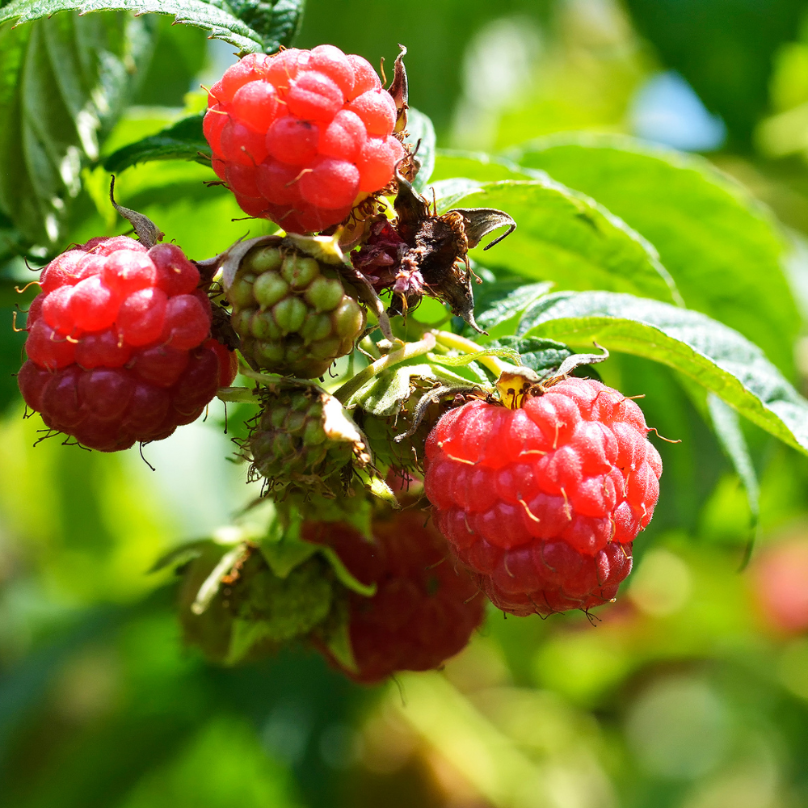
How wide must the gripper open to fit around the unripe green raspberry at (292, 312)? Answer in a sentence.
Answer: Edge to edge, the unripe green raspberry at (292, 312) spans 1.0cm.
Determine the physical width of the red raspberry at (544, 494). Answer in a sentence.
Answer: The estimated width of the red raspberry at (544, 494) is 1.9cm.
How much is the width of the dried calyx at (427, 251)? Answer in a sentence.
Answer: The physical width of the dried calyx at (427, 251) comes out to 1.4cm.
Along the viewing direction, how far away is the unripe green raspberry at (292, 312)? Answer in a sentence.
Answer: The range from the camera to the unripe green raspberry at (292, 312) is 11.2cm.
